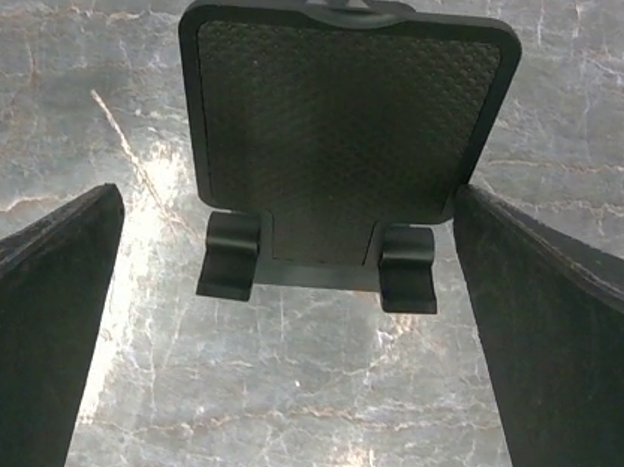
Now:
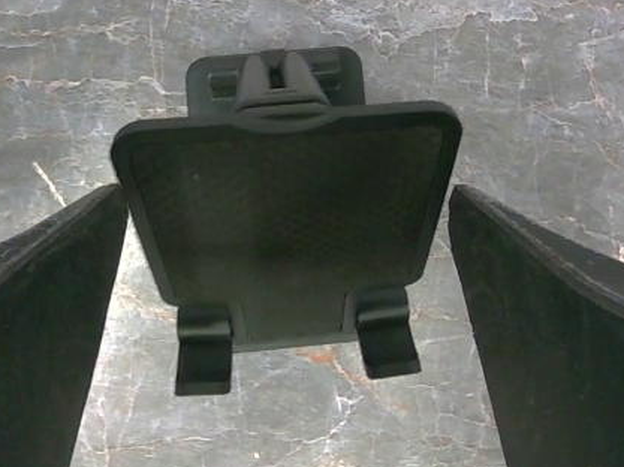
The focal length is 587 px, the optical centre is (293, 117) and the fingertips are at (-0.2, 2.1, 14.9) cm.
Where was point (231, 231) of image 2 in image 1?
[277, 128]
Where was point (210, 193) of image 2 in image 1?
[265, 83]
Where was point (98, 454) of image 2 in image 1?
[144, 372]
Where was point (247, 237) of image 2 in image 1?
[291, 138]
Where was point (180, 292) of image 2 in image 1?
[216, 192]
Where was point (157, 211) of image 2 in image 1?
[212, 96]
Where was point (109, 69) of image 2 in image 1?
[168, 3]
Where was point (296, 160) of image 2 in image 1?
[354, 60]
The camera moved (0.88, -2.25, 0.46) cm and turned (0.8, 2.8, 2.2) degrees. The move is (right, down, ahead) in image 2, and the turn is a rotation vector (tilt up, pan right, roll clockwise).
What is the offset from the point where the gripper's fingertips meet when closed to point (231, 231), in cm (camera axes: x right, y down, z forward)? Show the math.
In image 1: (277, 128)
Lens distortion: small
With the camera's turn undone = (277, 128) rotated by (-0.8, -2.8, -2.2) degrees = (249, 137)
Parallax in y = 137 - 231 = -94 px
Pixels from centre = 137 - 117 = 20 px
Depth = (focal length · move down - pixels from centre · move ahead) / parallax = (587 · (-2.25) - 20 · 0.46) / (-94) = (-1320.75 - 9.2) / (-94) = -1329.95 / (-94) = 14.1 cm
Right of the camera = (x - centre x) · depth / focal length = (231 - 293) · 14.1 / 587 = -1.5 cm
Down from the camera = (y - centre y) · depth / focal length = (231 - 117) · 14.1 / 587 = 2.7 cm
Offset = (right, down, depth) - fingertips = (-1.5, 2.7, 14.1) - (-0.2, 2.1, 14.9) = (-1.3, 0.6, -0.8) cm
If I closed now, would that point be between the fingertips? yes
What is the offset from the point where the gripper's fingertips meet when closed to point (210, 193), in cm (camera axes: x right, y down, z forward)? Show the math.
In image 1: (265, 83)
Lens distortion: small
With the camera's turn undone = (265, 83) rotated by (-0.8, -2.8, -2.2) degrees = (235, 93)
Parallax in y = 93 - 193 = -100 px
Pixels from centre = 93 - 117 = -24 px
Depth = (focal length · move down - pixels from centre · move ahead) / parallax = (587 · (-2.25) - (-24) · 0.46) / (-100) = (-1320.75 - (-11.04)) / (-100) = -1309.71 / (-100) = 13.1 cm
Right of the camera = (x - centre x) · depth / focal length = (210 - 293) · 13.1 / 587 = -1.9 cm
Down from the camera = (y - centre y) · depth / focal length = (193 - 117) · 13.1 / 587 = 1.7 cm
Offset = (right, down, depth) - fingertips = (-1.9, 1.7, 13.1) - (-0.2, 2.1, 14.9) = (-1.7, -0.4, -1.8) cm
If I closed now, would that point be between the fingertips? maybe
